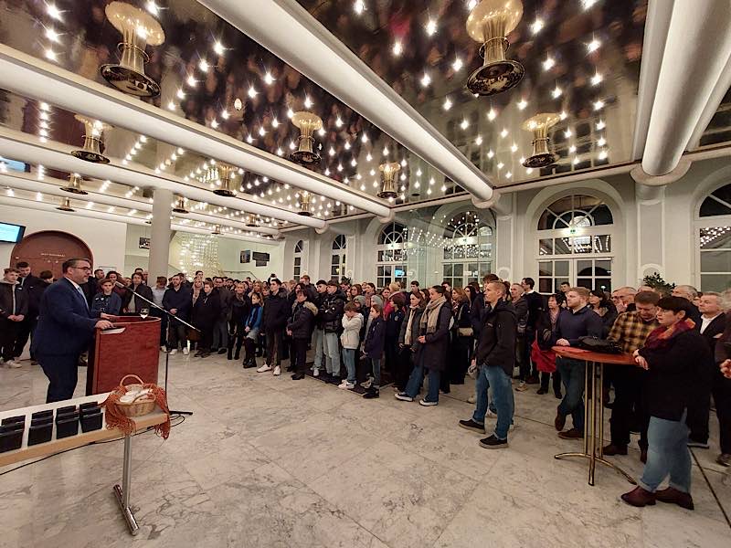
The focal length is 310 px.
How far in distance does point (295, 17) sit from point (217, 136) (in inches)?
136

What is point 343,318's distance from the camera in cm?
494

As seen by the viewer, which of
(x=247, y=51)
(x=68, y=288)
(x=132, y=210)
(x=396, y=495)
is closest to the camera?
(x=396, y=495)

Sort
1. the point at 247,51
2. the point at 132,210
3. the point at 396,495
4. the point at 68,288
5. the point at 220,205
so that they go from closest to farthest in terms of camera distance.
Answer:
the point at 396,495 < the point at 68,288 < the point at 247,51 < the point at 220,205 < the point at 132,210

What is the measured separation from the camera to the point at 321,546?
182 cm

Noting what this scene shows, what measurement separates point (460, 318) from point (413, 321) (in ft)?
3.05

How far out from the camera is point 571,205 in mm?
8906

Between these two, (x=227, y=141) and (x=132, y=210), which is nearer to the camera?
(x=227, y=141)

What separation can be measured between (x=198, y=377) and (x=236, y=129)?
4.16 meters

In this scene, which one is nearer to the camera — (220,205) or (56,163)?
(56,163)

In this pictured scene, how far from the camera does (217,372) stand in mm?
5242

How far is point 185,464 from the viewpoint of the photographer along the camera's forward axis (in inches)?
102

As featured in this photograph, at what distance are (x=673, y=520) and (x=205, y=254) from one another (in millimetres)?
21393

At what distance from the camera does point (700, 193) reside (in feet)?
22.9

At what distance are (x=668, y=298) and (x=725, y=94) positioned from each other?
162 inches

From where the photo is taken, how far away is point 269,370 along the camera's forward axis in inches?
216

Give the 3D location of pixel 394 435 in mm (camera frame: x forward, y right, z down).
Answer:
(3209, 294, 1648)

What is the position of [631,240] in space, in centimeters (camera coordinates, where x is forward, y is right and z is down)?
(771, 654, -82)

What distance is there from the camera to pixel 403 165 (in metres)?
7.03

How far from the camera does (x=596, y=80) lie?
3941 millimetres

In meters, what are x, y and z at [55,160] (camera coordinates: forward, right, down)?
(6.37, -6.29, -2.31)

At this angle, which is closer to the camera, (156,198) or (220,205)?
(156,198)

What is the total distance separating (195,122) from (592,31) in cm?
546
